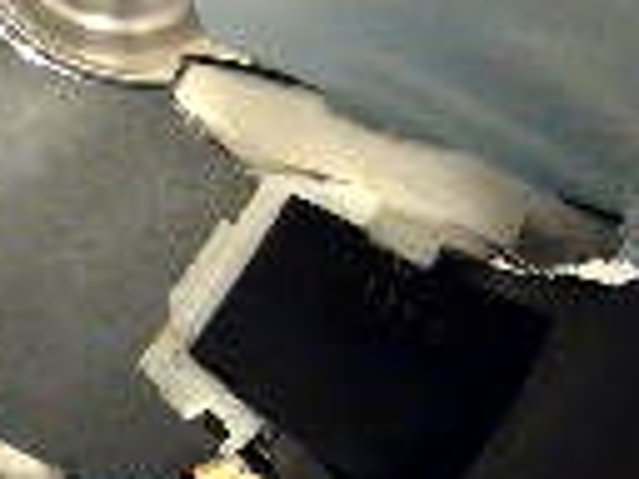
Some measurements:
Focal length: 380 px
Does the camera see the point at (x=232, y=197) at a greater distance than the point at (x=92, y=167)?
Yes
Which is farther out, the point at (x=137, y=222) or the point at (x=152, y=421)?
The point at (x=152, y=421)
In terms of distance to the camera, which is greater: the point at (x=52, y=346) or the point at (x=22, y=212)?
The point at (x=52, y=346)
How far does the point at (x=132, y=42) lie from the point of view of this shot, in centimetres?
13.2 centimeters
